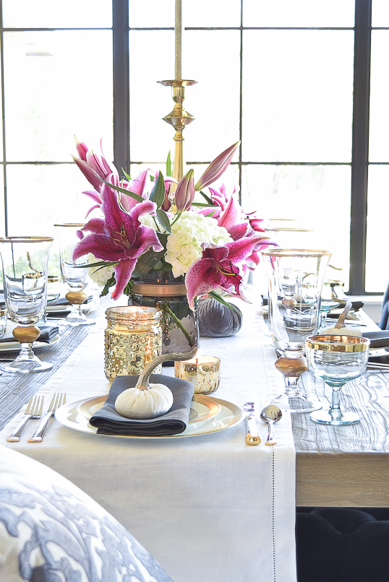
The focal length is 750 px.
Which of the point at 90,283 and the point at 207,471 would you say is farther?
the point at 90,283

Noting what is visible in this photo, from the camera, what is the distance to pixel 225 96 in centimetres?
391

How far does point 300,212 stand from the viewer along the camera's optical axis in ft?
12.9

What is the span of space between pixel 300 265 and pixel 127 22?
3.02 meters

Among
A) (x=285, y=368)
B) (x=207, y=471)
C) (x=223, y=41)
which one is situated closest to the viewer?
(x=207, y=471)

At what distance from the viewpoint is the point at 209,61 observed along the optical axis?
3.90 m

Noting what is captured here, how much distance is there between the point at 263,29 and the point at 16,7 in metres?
1.27

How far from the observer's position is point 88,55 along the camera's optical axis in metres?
3.90

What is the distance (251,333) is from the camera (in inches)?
76.1

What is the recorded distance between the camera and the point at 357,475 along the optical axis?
37.7 inches

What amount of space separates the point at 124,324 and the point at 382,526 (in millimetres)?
553

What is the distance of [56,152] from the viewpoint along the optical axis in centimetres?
399

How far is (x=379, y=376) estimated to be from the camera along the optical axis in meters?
1.44

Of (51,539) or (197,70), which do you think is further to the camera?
(197,70)

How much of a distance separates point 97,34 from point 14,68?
0.47 metres

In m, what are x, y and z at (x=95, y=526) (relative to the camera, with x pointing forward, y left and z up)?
(0.56, 0.08, -0.18)

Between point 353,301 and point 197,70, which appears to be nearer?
point 353,301

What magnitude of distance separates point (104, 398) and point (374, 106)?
3.10 metres

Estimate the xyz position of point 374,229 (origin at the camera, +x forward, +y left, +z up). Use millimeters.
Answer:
(3917, -939, 316)

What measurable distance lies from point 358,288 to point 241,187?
2.66 ft

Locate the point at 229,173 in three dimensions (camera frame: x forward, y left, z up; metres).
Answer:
(3.93, -0.18, 0.61)

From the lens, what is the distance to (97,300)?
2.46 meters

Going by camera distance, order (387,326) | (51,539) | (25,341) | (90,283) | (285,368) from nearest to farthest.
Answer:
(51,539) → (285,368) → (25,341) → (90,283) → (387,326)
